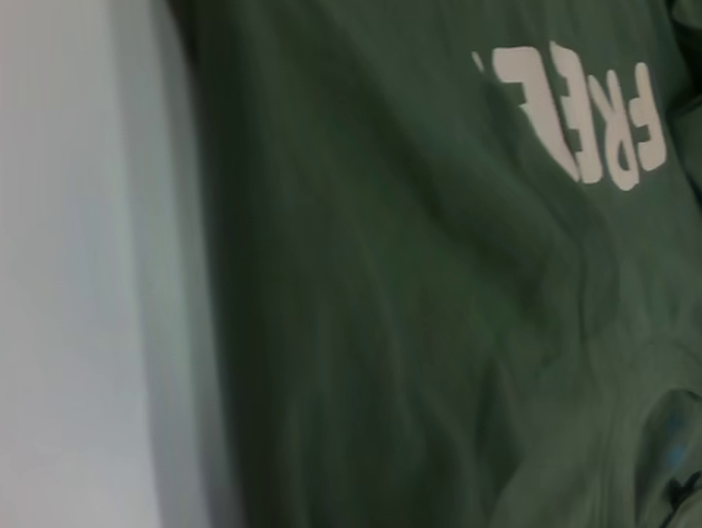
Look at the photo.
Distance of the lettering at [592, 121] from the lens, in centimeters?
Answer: I'd estimate 35.8 centimeters.
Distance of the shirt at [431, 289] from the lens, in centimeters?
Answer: I'd estimate 23.3 centimeters.
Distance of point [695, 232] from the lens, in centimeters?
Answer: I'd estimate 43.0 centimeters.
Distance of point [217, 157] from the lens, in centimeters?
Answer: I'd estimate 18.5 centimeters.
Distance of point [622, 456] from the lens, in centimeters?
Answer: I'd estimate 31.5 centimeters.
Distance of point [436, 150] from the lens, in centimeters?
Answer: I'd estimate 23.6 centimeters.
